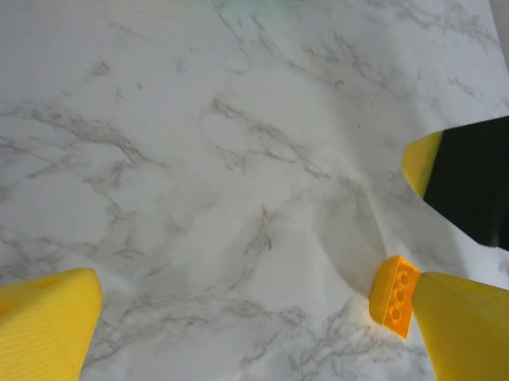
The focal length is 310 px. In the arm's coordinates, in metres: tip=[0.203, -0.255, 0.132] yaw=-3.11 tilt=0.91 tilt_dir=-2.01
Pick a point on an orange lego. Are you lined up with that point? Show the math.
Orange lego: pixel (396, 278)
Going straight down, the gripper lands at: (160, 277)
Gap right in the picture ≈ 0.200 m
Gap up in the picture ≈ 0.002 m
Picture right, in the arm's axes = (cos(yaw), sin(yaw)) = (cos(-3.11), sin(-3.11)) = (-1.000, -0.032)
Picture up, in the arm's axes = (-sin(yaw), cos(yaw)) = (0.032, -1.000)
Move = gap right * picture right + gap up * picture up = 0.200 * (-1.000, -0.032) + 0.002 * (0.032, -1.000) = (-0.200, -0.008) m
Target = tip + move = (0.203, -0.255) + (-0.200, -0.008) = (0.003, -0.263) m
Length of the move = sqrt((-0.200)^2 + (-0.008)^2) = 0.200 m
Lined up (within 0.02 m)? 0.200 >= 0.02, so no
